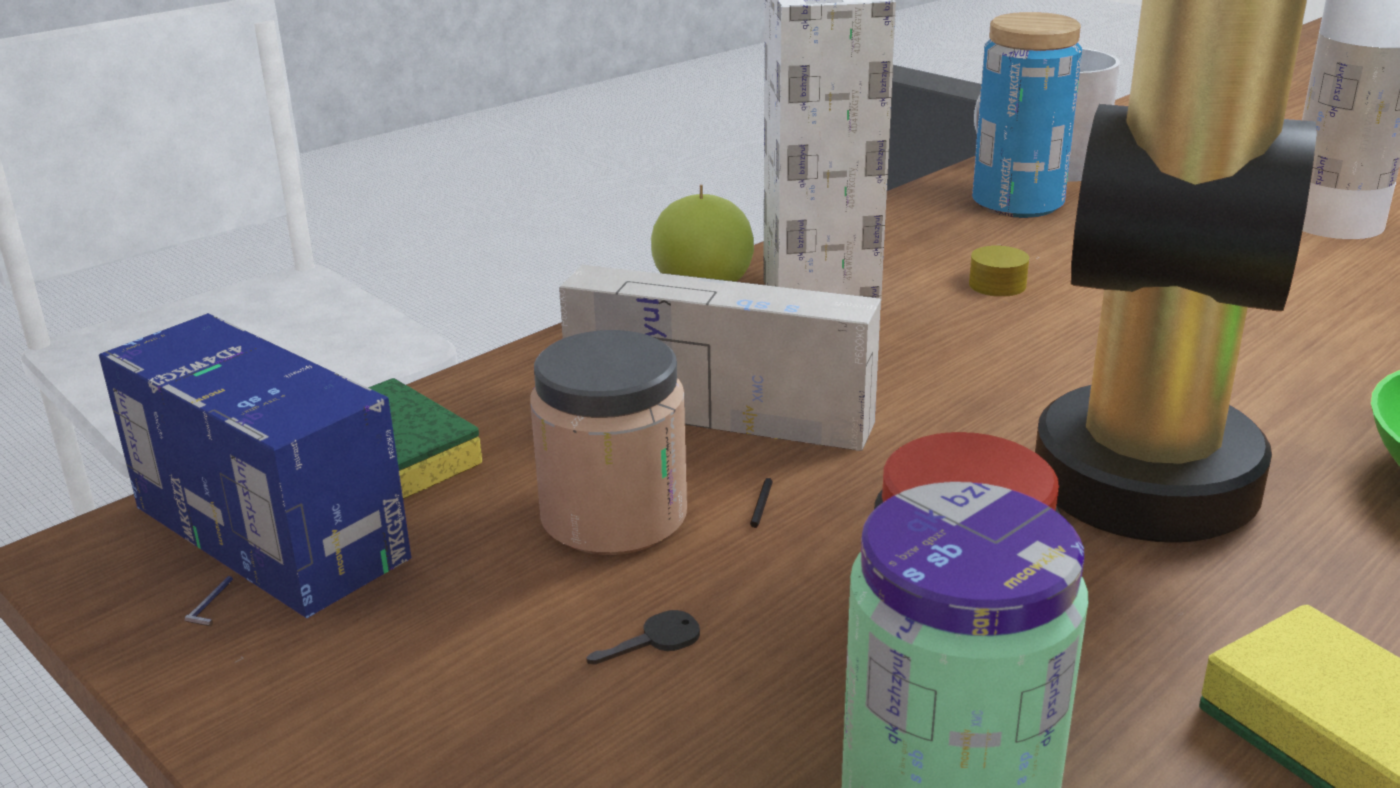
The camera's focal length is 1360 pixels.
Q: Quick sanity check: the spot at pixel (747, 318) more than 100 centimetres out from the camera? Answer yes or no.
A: No
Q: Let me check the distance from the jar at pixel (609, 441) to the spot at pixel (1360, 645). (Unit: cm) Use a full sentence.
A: A string stretched from the jar at pixel (609, 441) to the spot at pixel (1360, 645) would measure 34.9 centimetres.
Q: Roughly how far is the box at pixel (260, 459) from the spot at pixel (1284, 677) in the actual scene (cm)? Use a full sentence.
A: The estimated distance from the spot at pixel (1284, 677) to the box at pixel (260, 459) is 46.0 centimetres.
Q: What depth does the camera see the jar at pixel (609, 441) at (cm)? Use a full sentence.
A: The jar at pixel (609, 441) lies at roughly 66.7 centimetres from the camera.
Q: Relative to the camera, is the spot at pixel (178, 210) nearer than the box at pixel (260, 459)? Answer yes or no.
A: No
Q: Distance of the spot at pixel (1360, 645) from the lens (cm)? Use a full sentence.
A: The camera sees the spot at pixel (1360, 645) at a depth of 58.5 centimetres.
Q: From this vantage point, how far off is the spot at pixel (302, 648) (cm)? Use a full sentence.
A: In this image, the depth of the spot at pixel (302, 648) is roughly 64.3 centimetres.
